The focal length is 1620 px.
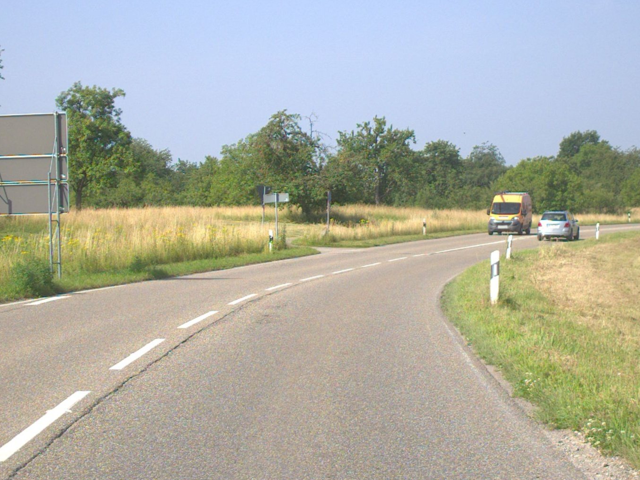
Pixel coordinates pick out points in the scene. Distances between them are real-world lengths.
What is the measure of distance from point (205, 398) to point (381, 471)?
3.97 meters

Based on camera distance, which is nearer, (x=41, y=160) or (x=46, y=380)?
(x=46, y=380)

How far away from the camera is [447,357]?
1760 centimetres

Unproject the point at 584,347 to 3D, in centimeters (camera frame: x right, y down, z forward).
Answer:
(285, 116, 1753)

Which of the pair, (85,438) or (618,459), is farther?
(85,438)

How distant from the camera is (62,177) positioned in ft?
127

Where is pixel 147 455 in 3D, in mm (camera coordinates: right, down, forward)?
(-1086, 1348, 10192)

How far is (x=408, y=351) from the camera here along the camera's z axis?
1842 cm

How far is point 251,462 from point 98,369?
6041mm

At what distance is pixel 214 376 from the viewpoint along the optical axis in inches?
604

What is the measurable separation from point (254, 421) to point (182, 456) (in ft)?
6.10

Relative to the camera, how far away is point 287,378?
1516cm

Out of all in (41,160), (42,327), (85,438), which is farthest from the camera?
(41,160)

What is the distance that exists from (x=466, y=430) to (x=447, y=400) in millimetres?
1886

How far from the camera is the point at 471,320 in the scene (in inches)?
909

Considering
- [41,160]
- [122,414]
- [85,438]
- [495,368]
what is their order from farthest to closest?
1. [41,160]
2. [495,368]
3. [122,414]
4. [85,438]

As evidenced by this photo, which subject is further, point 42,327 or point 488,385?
point 42,327

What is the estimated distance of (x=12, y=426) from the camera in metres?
11.6

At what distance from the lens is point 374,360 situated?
1707 cm

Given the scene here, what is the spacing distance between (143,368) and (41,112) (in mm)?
23767

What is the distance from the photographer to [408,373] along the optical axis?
15.8 metres

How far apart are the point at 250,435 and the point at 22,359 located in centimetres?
635

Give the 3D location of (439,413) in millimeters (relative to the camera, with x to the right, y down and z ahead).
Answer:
(933, 1346, 12694)
